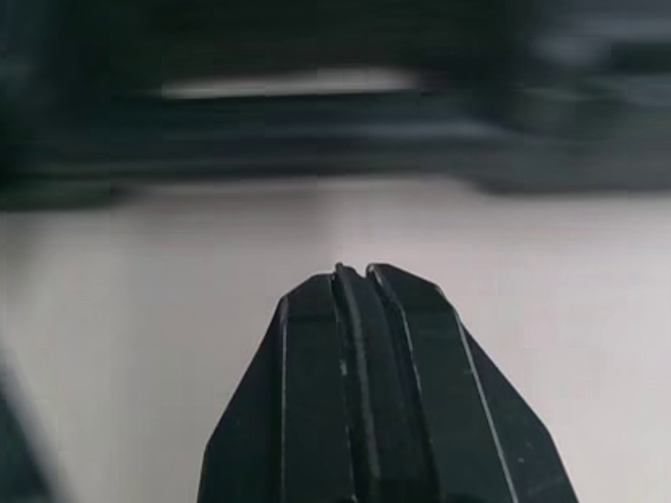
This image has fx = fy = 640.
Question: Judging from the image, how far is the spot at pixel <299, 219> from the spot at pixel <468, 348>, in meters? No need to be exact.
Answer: I'd say 0.09 m.

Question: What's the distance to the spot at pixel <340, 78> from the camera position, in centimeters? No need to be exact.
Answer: Close to 17 cm.

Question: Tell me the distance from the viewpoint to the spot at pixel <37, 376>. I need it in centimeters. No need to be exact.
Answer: Around 15 cm.

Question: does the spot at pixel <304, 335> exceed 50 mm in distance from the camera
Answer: Yep

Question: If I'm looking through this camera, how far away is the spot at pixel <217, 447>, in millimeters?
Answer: It's 63 mm away.

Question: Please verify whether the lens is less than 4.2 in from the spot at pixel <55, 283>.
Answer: Nope

